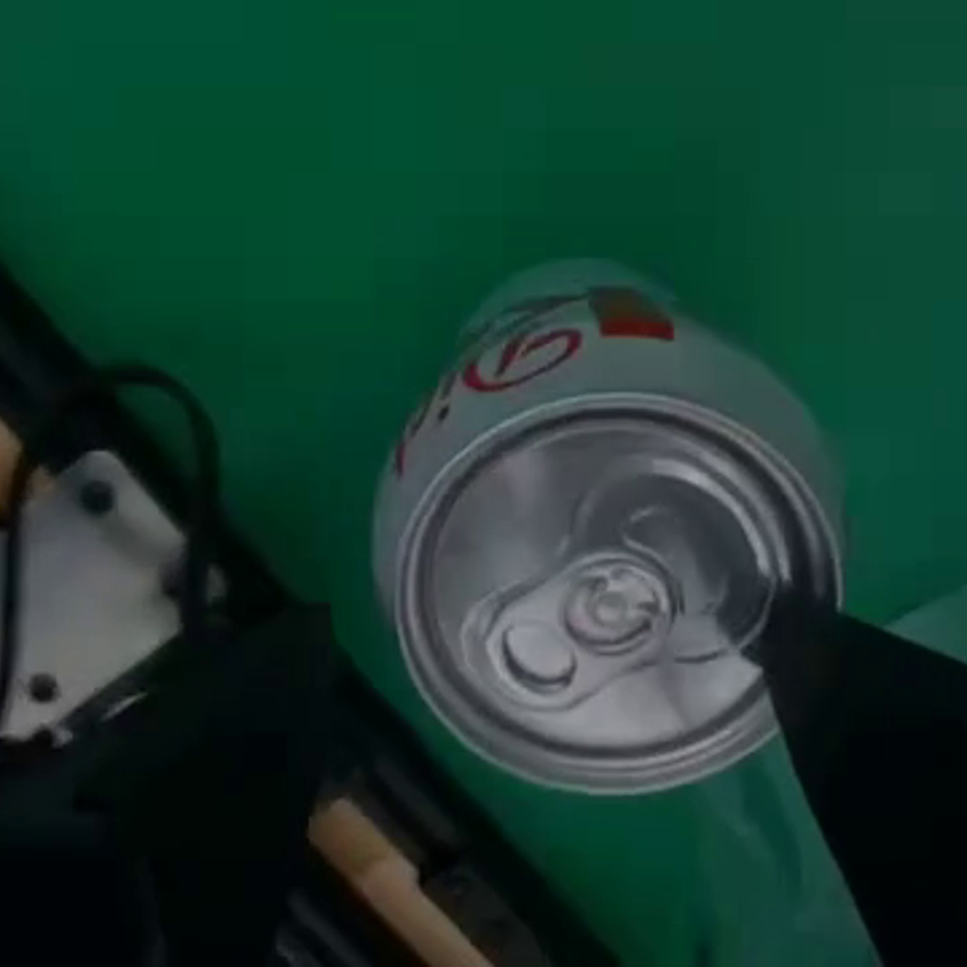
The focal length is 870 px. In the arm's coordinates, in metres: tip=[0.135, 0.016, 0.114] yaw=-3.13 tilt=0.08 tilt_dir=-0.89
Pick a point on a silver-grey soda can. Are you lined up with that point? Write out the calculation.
Silver-grey soda can: at (608, 592)
Spot straight below the gripper: (545, 639)
Error right in the picture ~ 0.008 m
Error up in the picture ~ 0.006 m
Picture right, in the arm's axes = (cos(yaw), sin(yaw)) = (cos(-3.13), sin(-3.13)) = (-1.000, -0.012)
Picture up, in the arm's axes = (-sin(yaw), cos(yaw)) = (0.012, -1.000)
Move = error right * picture right + error up * picture up = 0.008 * (-1.000, -0.012) + 0.006 * (0.012, -1.000) = (-0.008, -0.006) m
Goal = tip + move = (0.135, 0.016) + (-0.008, -0.006) = (0.127, 0.010) m
Distance to move = sqrt((-0.008)**2 + (-0.006)**2) = 0.010 m
Lined up (within 0.02 m)? 0.010 < 0.02, so yes
